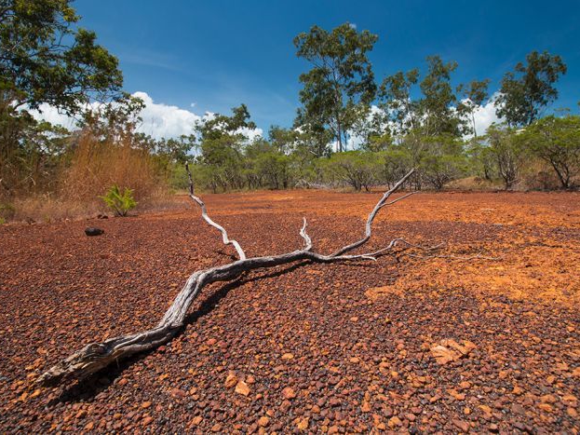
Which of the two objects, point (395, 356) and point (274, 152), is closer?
point (395, 356)

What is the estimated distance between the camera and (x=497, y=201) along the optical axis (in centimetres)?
624

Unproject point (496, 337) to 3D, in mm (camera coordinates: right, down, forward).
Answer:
(881, 511, 1177)

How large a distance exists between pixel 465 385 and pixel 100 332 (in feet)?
5.16

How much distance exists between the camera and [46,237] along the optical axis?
129 inches

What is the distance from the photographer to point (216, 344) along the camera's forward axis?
127 centimetres

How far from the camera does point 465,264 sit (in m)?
2.07

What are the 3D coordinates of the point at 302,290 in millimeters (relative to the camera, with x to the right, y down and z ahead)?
(77, 449, 1751)

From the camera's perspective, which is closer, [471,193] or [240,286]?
[240,286]

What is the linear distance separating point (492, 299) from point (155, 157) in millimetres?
7294

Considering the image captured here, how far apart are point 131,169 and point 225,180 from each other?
51.8ft

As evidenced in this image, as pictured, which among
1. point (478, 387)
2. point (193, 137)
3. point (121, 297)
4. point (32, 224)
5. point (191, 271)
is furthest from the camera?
point (193, 137)

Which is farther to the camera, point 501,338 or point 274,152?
point 274,152

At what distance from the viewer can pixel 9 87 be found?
16.3 ft

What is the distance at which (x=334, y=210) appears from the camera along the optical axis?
578cm

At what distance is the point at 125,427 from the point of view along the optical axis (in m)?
0.89

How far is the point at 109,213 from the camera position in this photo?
5.44 meters

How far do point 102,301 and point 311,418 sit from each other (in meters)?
1.42

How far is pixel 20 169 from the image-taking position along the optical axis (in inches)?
197

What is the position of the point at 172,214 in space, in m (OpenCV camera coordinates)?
(-2.28, -0.06, 5.61)

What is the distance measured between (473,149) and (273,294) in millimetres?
12925

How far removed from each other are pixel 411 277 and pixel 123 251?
2504 millimetres

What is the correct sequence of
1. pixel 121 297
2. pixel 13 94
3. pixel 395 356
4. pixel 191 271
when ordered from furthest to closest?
pixel 13 94 → pixel 191 271 → pixel 121 297 → pixel 395 356
